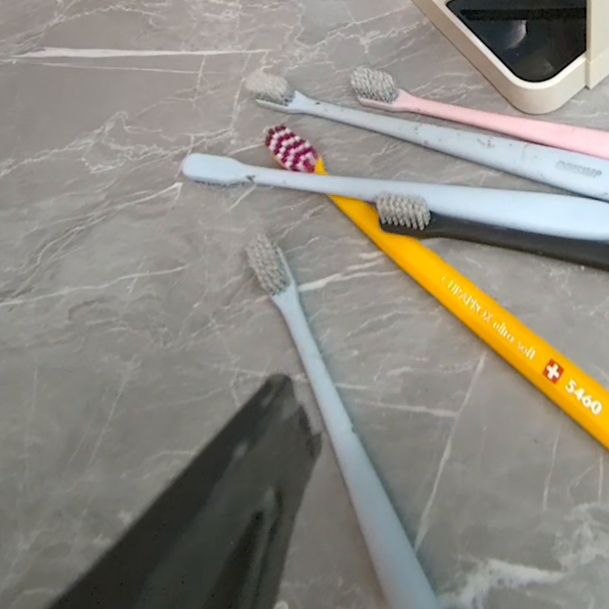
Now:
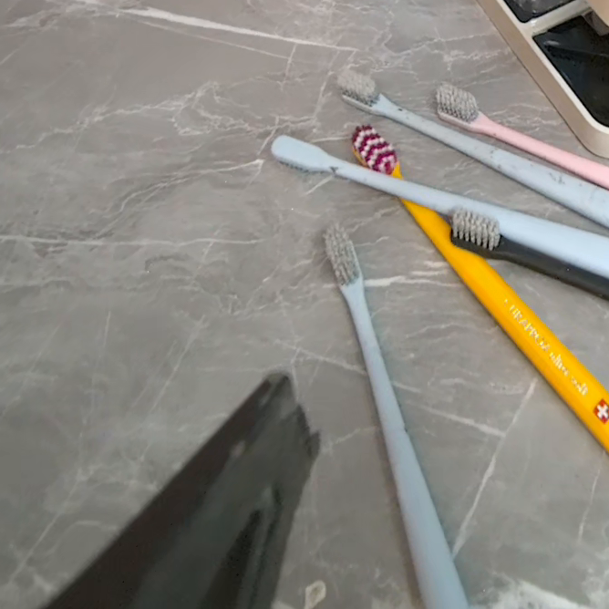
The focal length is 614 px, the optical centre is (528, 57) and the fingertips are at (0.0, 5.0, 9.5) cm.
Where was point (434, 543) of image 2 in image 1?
[393, 540]
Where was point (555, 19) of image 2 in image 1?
out of view
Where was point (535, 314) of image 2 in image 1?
[476, 287]
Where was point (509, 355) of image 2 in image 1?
[455, 332]
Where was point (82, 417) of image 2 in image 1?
[18, 483]
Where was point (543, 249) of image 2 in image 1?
[478, 218]
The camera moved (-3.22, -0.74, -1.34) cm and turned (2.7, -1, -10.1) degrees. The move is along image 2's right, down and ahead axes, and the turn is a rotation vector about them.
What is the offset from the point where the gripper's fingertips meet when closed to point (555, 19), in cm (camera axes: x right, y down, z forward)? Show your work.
Same point in image 1: out of view, so can't triangulate
Estimated depth ≈ 30.9 cm
Right of the camera = (x - centre x) * depth / focal length = (555 - 528) * 30.9 / 614 = 1.4 cm
Down from the camera = (y - centre y) * depth / focal length = (19 - 57) * 30.9 / 614 = -1.9 cm
From the fingertips = (right, down, depth) - fingertips = (1.4, -1.9, 30.9) - (0.0, 5.0, 9.5) = (1.4, -6.9, 21.4) cm
Between the fingers? no
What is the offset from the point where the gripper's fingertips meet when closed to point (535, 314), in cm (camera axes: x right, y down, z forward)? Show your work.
Same point in image 1: (476, 287)
Lens distortion: small
With the camera's turn undone = (476, 287) rotated by (-2.7, 1, 10.1) degrees = (443, 308)
Shift in x = 443 - 535 = -92 px
Pixels from centre = 443 - 528 = -85 px
Depth = (focal length * move right - pixels from centre * move ahead) / shift = (614 * (-3.22) - (-85) * (-1.34)) / (-92) = (-1977.08 - 113.9) / (-92) = -2090.98 / (-92) = 22.7 cm
Right of the camera ≈ 0.3 cm
Down from the camera ≈ 8.9 cm
From the fingertips = (right, down, depth) - fingertips = (0.3, 8.9, 22.7) - (0.0, 5.0, 9.5) = (0.3, 3.9, 13.2) cm
Between the fingers? no
